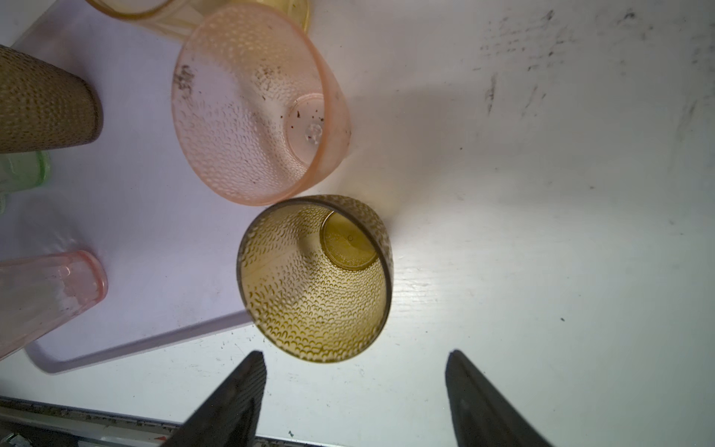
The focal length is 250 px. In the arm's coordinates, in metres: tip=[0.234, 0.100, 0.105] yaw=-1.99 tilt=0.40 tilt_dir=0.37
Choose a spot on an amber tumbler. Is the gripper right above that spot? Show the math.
Amber tumbler: at (314, 266)
Going straight down, the gripper lands at: (365, 332)
Gap right in the image ~ -0.048 m
Gap up in the image ~ 0.006 m
Image right, in the arm's axes = (cos(yaw), sin(yaw)) = (cos(-1.99), sin(-1.99)) = (-0.407, -0.913)
Image up, in the arm's axes = (-sin(yaw), cos(yaw)) = (0.913, -0.407)
Move = gap right * image right + gap up * image up = -0.048 * (-0.407, -0.913) + 0.006 * (0.913, -0.407) = (0.025, 0.041) m
New position = tip + move = (0.234, 0.100) + (0.025, 0.041) = (0.259, 0.141) m
Distance to move = sqrt(0.025**2 + 0.041**2) = 0.048 m
Lined up (within 0.02 m)? 0.048 >= 0.02, so no
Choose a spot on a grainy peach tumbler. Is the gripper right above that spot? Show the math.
Grainy peach tumbler: at (261, 117)
Going straight down, the gripper lands at: (365, 332)
Gap right in the image ~ -0.076 m
Gap up in the image ~ 0.095 m
Image right, in the arm's axes = (cos(yaw), sin(yaw)) = (cos(-1.99), sin(-1.99)) = (-0.407, -0.913)
Image up, in the arm's axes = (-sin(yaw), cos(yaw)) = (0.913, -0.407)
Move = gap right * image right + gap up * image up = -0.076 * (-0.407, -0.913) + 0.095 * (0.913, -0.407) = (0.118, 0.031) m
New position = tip + move = (0.234, 0.100) + (0.118, 0.031) = (0.352, 0.131) m
Distance to move = sqrt(0.118**2 + 0.031**2) = 0.122 m
Lined up (within 0.02 m)? 0.122 >= 0.02, so no
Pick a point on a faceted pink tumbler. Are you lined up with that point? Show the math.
Faceted pink tumbler: at (58, 276)
Going straight down, the gripper lands at: (365, 332)
Gap right in the image ~ -0.278 m
Gap up in the image ~ -0.020 m, ignoring height (the point only appears above the landing spot because of the viewpoint)
Image right, in the arm's axes = (cos(yaw), sin(yaw)) = (cos(-1.99), sin(-1.99)) = (-0.407, -0.913)
Image up, in the arm's axes = (-sin(yaw), cos(yaw)) = (0.913, -0.407)
Move = gap right * image right + gap up * image up = -0.278 * (-0.407, -0.913) + (-0.020) * (0.913, -0.407) = (0.095, 0.262) m
New position = tip + move = (0.234, 0.100) + (0.095, 0.262) = (0.329, 0.362) m
Distance to move = sqrt(0.095**2 + 0.262**2) = 0.279 m
Lined up (within 0.02 m)? 0.279 >= 0.02, so no
